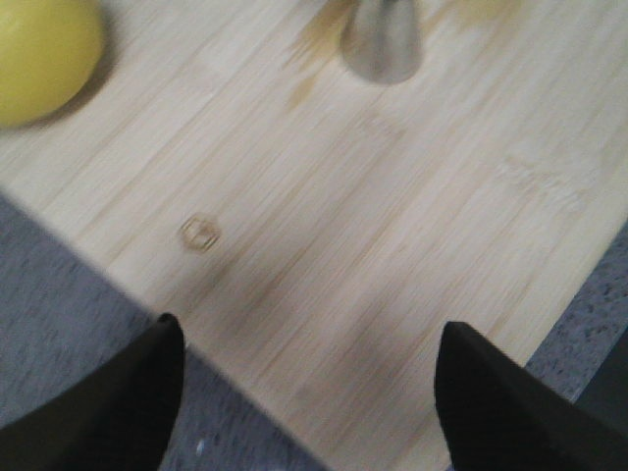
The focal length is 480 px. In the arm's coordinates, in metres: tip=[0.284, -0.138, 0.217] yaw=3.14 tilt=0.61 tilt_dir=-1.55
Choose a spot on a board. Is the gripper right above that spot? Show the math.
Board: pixel (317, 215)
Spot straight below the gripper: (310, 347)
Offset right in the picture ≈ 0.002 m
Offset up in the picture ≈ 0.056 m
Picture right, in the arm's axes = (cos(yaw), sin(yaw)) = (cos(3.14), sin(3.14)) = (-1.000, 0.002)
Picture up, in the arm's axes = (-sin(yaw), cos(yaw)) = (-0.002, -1.000)
Move = offset right × picture right + offset up × picture up = 0.002 × (-1.000, 0.002) + 0.056 × (-0.002, -1.000) = (-0.002, -0.056) m
Target = tip + move = (0.284, -0.138) + (-0.002, -0.056) = (0.282, -0.194) m
Distance to move = √((-0.002)² + (-0.056)²) = 0.056 m
Lined up (within 0.02 m)? 0.056 ≥ 0.02, so no
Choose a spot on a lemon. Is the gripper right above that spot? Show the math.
Lemon: pixel (51, 38)
Spot straight below the gripper: (310, 347)
Offset right in the picture ≈ -0.099 m
Offset up in the picture ≈ 0.109 m
Picture right, in the arm's axes = (cos(yaw), sin(yaw)) = (cos(3.14), sin(3.14)) = (-1.000, 0.002)
Picture up, in the arm's axes = (-sin(yaw), cos(yaw)) = (-0.002, -1.000)
Move = offset right × picture right + offset up × picture up = -0.099 × (-1.000, 0.002) + 0.109 × (-0.002, -1.000) = (0.099, -0.109) m
Target = tip + move = (0.284, -0.138) + (0.099, -0.109) = (0.383, -0.247) m
Distance to move = √(0.099² + (-0.109)²) = 0.147 m
Lined up (within 0.02 m)? 0.147 ≥ 0.02, so no
